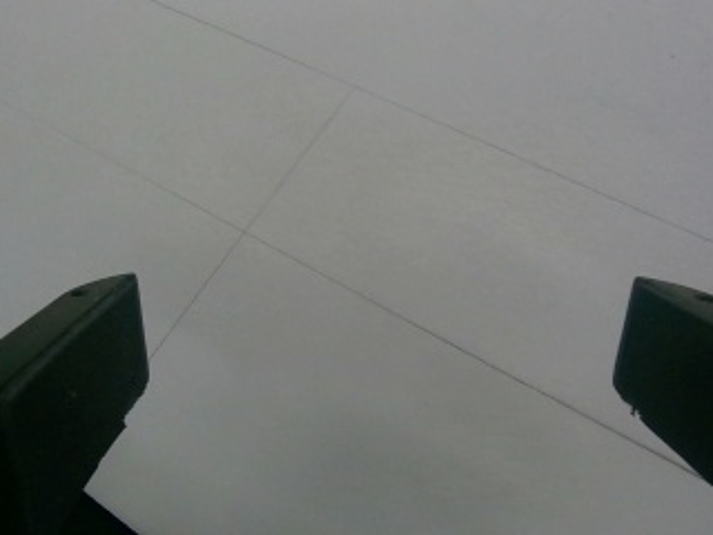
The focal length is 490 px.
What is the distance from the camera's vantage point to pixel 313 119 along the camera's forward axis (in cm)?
22.7

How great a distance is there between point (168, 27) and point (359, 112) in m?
0.115

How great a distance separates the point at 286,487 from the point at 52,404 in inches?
4.66

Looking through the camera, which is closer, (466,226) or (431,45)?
(466,226)

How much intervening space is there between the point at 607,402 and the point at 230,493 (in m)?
0.137

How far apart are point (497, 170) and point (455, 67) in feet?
0.204

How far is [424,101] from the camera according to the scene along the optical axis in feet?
0.763

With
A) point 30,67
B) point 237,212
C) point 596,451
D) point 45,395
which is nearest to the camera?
point 45,395

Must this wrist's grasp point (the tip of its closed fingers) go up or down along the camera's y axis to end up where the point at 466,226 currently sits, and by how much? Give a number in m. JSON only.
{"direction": "up", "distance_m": 0.024}

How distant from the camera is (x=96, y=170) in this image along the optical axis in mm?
213

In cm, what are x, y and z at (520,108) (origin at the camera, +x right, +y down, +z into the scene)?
(7.7, -7.6, 23.2)

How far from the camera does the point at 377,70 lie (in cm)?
24.0

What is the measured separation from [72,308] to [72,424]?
1.8 cm

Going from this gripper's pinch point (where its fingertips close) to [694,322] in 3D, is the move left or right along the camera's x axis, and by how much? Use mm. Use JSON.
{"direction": "right", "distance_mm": 50}

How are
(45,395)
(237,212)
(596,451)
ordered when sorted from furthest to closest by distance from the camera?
(237,212) > (596,451) > (45,395)

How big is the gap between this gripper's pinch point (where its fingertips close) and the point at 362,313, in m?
0.077

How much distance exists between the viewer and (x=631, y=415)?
6.92 inches

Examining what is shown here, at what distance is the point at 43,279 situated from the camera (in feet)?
0.626

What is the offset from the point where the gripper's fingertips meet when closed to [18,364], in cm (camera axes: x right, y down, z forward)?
(-4.6, 0.6, -5.5)

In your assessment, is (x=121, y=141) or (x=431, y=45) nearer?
(x=121, y=141)

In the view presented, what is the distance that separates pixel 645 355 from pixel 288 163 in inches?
6.45

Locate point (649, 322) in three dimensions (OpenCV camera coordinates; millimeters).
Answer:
(52, 10, 88)

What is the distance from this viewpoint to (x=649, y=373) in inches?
3.51

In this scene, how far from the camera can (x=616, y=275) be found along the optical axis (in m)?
0.199

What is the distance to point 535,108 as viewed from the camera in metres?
0.233

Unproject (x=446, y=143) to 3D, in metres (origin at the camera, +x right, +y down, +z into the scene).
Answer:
(0.041, -0.056, 0.223)

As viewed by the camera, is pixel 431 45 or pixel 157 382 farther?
pixel 431 45
